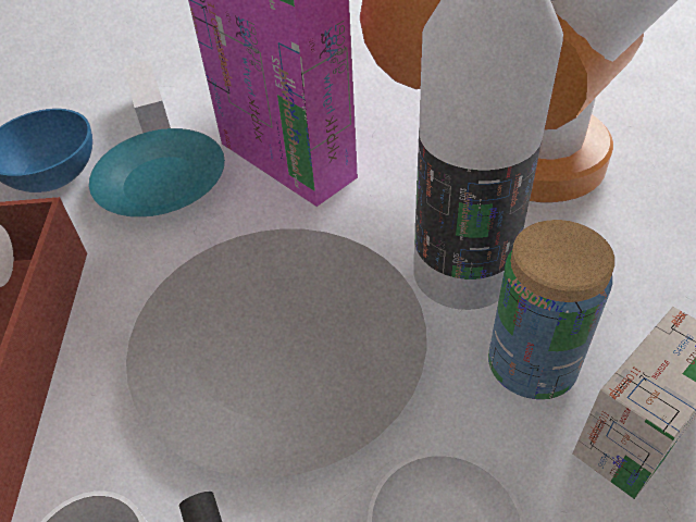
Looking at the jar at [549, 307] and the point at [216, 42], what sits nearer the lens is the jar at [549, 307].
From the look of it, the point at [42, 33] is 38 inches from the camera.
Measured from the camera, the closer of the point at [324, 116] and the point at [516, 245] is the point at [516, 245].
Measured from the camera, the point at [533, 324] is 18 inches away.
The camera's distance to the point at [34, 38] comes out to 37 inches.
The vector from the point at [324, 116] to the jar at [549, 307] has a length of 11 inches.
